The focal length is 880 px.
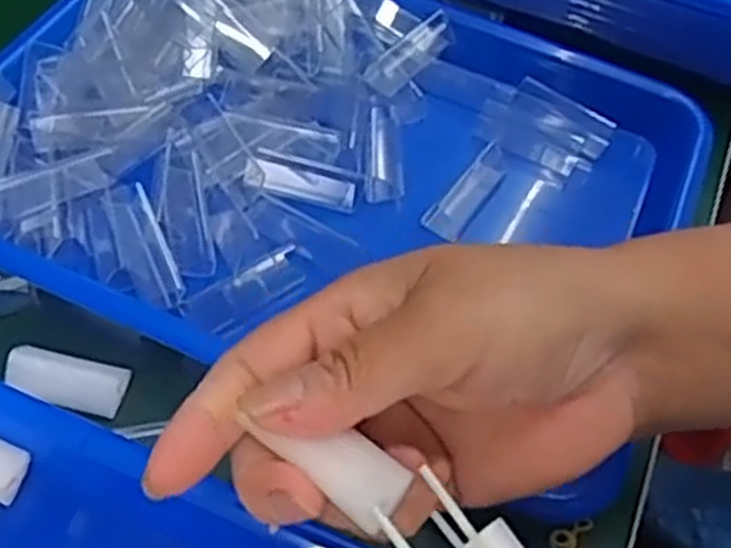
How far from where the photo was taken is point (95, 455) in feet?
1.034

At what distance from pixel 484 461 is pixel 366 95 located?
0.239m

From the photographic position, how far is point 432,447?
10.23 inches

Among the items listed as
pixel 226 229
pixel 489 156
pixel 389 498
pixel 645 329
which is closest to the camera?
pixel 389 498

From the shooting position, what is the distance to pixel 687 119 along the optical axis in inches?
17.96

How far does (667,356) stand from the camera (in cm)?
25.2

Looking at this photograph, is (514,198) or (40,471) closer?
(40,471)

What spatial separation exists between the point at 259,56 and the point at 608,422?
0.268 metres

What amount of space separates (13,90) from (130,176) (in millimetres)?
68

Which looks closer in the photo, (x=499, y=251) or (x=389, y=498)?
(x=389, y=498)

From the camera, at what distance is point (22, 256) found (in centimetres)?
35.7

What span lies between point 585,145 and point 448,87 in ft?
0.257

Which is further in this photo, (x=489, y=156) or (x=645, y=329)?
(x=489, y=156)

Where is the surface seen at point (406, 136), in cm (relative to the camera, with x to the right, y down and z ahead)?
(2.1, -7.2, 45.2)

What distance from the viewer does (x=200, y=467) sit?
227mm

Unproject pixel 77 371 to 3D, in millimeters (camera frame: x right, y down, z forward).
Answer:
(-115, 38, 352)

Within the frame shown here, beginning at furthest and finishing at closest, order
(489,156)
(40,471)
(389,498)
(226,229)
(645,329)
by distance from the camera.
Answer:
(489,156), (226,229), (40,471), (645,329), (389,498)

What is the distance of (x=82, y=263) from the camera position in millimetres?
381

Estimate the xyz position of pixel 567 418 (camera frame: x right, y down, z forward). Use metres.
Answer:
(0.055, 0.039, 0.246)

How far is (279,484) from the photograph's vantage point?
0.222m

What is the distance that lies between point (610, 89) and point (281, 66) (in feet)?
0.576

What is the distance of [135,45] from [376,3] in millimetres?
137

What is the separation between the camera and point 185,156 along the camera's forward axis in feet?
1.321
